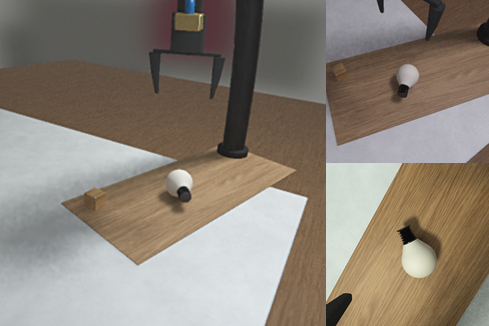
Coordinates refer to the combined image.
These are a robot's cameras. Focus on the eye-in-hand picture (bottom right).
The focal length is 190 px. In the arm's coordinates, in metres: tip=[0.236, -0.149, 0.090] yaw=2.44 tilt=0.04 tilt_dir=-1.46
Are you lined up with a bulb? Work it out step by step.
Bulb: pixel (416, 255)
Spot straight below the gripper: (422, 249)
Error right in the image ≈ -0.009 m
Error up in the image ≈ -0.008 m
Image right, in the arm's axes = (cos(yaw), sin(yaw)) = (cos(2.44), sin(2.44)) = (-0.764, 0.645)
Image up, in the arm's axes = (-sin(yaw), cos(yaw)) = (-0.645, -0.764)
Move = error right × image right + error up × image up = -0.009 × (-0.764, 0.645) + (-0.008) × (-0.645, -0.764) = (0.012, 0.000) m
New position = tip + move = (0.236, -0.149) + (0.012, 0.000) = (0.248, -0.149) m
Length of the move = √(0.012² + 0.000²) = 0.012 m
Lined up (within 0.02 m)? 0.012 < 0.02, so yes
